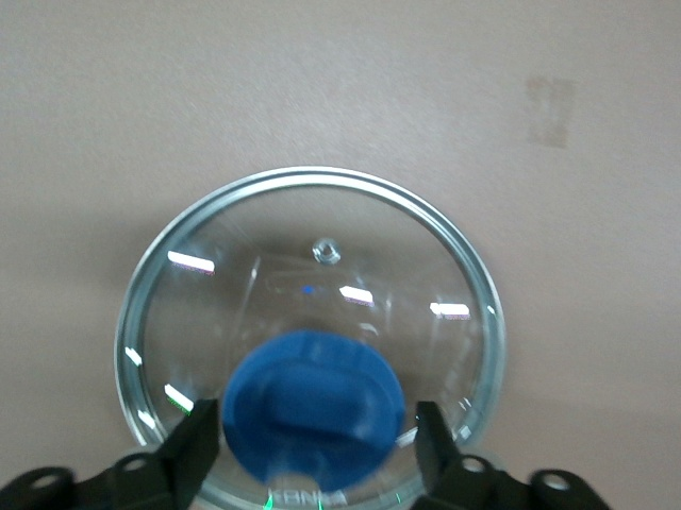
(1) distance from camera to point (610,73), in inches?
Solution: Depth: 7.0 inches.
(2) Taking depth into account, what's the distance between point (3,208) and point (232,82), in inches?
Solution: Straight line: 4.2 inches.
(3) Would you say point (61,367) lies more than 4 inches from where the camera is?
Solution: yes
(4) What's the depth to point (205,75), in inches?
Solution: The camera is 6.6 inches from point (205,75).
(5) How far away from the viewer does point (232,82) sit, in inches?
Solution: 6.6 inches from the camera.
